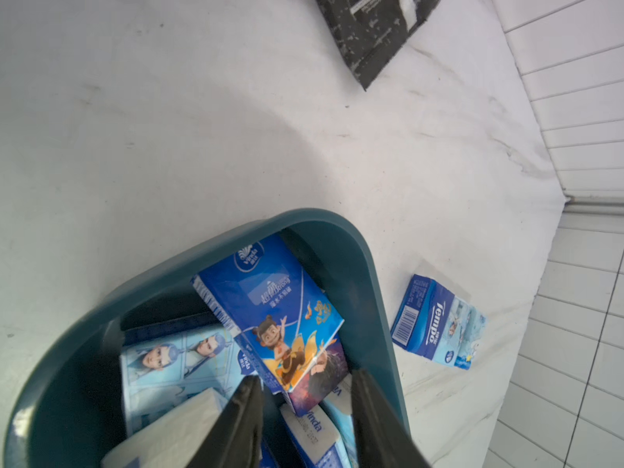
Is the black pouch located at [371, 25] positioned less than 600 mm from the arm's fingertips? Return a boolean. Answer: True
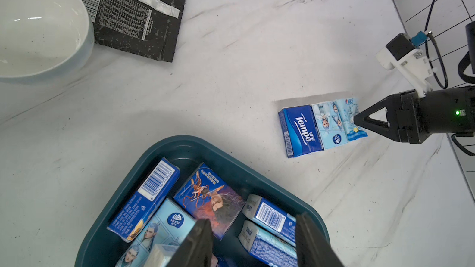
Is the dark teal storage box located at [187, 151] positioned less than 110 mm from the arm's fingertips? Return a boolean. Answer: False
